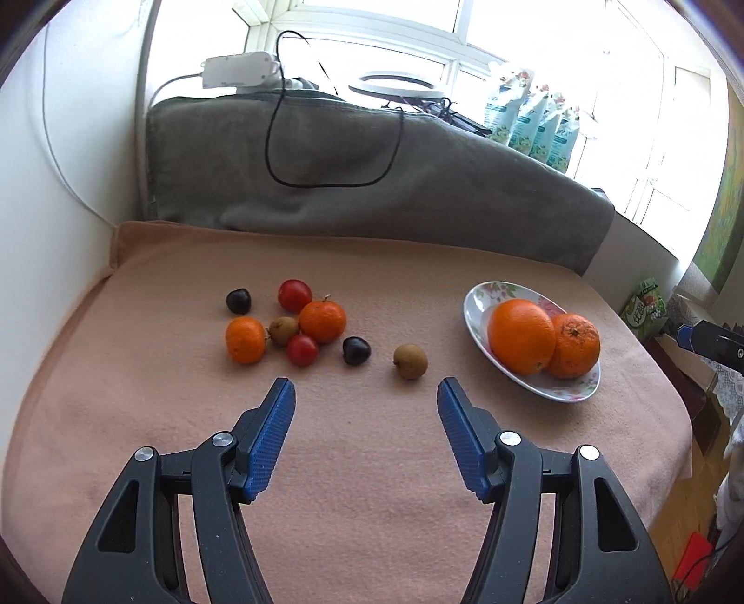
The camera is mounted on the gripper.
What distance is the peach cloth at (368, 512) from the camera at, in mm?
The camera is 139 millimeters from the peach cloth at (368, 512).
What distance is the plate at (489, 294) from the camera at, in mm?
The camera is 317 millimeters from the plate at (489, 294).
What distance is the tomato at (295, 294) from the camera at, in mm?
The camera is 263 millimeters from the tomato at (295, 294).
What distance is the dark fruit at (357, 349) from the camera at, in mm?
The camera is 231 millimeters from the dark fruit at (357, 349).
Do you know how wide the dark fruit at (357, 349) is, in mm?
Somewhere near 23 millimeters.
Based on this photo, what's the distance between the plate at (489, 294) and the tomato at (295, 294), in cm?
The distance is about 21.8 centimeters.
